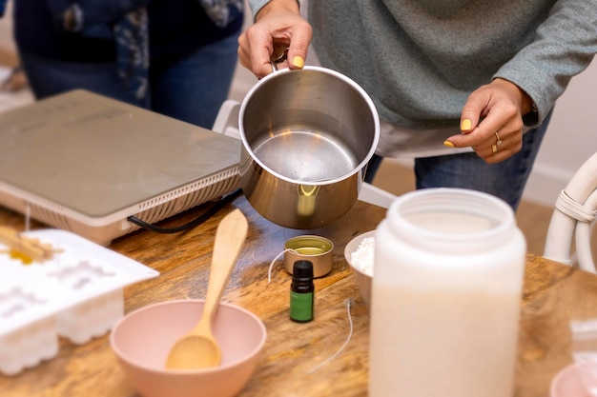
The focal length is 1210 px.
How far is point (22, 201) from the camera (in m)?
1.208
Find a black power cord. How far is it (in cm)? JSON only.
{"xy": [192, 222], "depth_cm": 129.8}
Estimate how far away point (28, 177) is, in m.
1.241
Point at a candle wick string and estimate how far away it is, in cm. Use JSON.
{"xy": [345, 342], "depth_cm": 109.5}
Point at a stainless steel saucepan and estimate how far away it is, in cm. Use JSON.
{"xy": [305, 145], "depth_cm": 134.3}
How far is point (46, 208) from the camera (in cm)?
120.8
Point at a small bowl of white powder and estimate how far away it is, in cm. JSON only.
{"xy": [361, 262], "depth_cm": 114.5}
